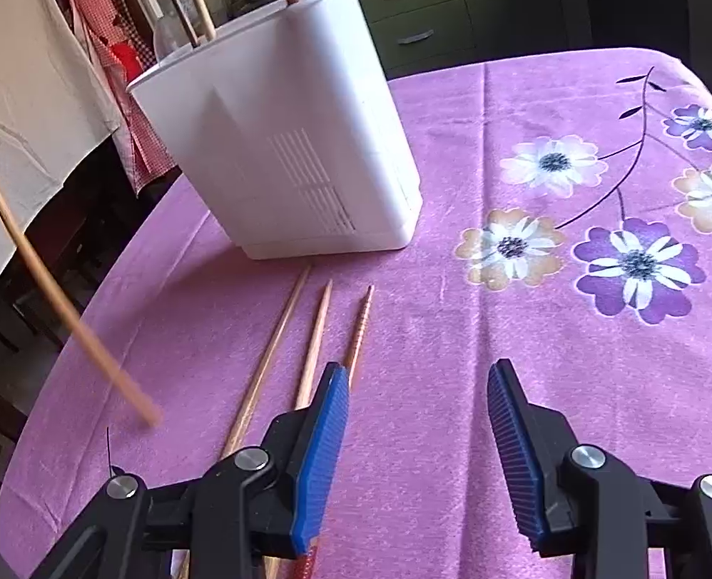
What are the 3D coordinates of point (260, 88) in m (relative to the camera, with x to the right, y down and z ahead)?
(-0.050, -0.098, 0.199)

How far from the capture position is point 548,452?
0.076 m

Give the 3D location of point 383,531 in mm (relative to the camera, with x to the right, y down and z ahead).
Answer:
(9, 101, 163)

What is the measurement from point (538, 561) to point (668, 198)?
0.699ft

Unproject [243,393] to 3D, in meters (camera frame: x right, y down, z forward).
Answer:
(-0.065, 0.060, 0.243)

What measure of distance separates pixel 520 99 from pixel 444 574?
14.18 inches

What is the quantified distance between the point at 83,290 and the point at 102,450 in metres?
2.315

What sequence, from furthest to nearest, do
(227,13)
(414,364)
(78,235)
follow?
(78,235)
(227,13)
(414,364)

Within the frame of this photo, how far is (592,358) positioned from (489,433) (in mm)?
57

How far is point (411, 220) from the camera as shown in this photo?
0.267 metres

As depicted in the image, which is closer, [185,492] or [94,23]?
[185,492]

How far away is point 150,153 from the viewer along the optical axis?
3.921 ft

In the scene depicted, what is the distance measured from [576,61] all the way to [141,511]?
1.564 ft

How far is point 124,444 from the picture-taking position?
25.3 centimetres

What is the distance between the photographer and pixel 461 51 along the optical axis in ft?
5.196

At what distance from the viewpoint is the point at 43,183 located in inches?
35.70

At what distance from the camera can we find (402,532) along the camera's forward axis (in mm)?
160

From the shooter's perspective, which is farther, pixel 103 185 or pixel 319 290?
pixel 103 185

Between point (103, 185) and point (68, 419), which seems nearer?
point (68, 419)

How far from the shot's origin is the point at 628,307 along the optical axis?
18.2cm

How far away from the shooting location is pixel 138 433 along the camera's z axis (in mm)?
255

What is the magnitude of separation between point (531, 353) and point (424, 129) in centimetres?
24.3

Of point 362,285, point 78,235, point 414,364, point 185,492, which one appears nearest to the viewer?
point 185,492
